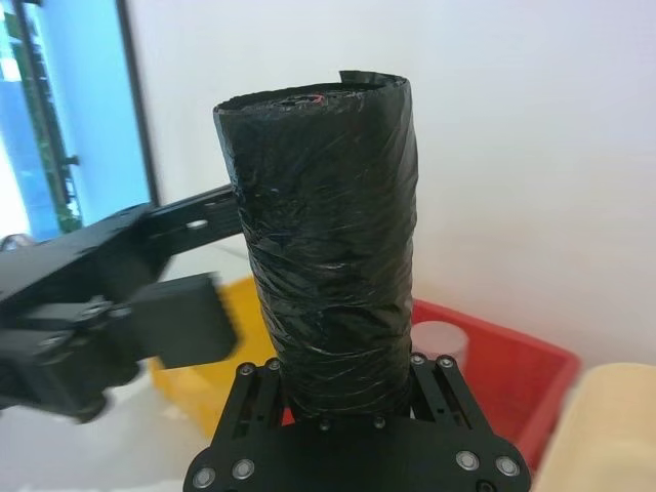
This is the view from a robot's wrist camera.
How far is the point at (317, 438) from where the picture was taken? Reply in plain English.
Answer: The point at (317, 438) sits about 11.0 cm away.
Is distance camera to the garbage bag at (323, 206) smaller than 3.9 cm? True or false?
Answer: false
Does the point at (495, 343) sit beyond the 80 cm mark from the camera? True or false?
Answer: false
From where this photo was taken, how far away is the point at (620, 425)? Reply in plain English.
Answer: I'd say 32.0 cm.
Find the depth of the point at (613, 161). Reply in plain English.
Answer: Estimated at 31.8 cm.
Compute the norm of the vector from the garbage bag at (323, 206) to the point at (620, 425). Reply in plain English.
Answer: I'd say 36.5 cm.
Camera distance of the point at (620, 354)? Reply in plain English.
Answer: Around 36.0 cm.
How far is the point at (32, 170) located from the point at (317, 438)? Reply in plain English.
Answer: approx 226.6 cm
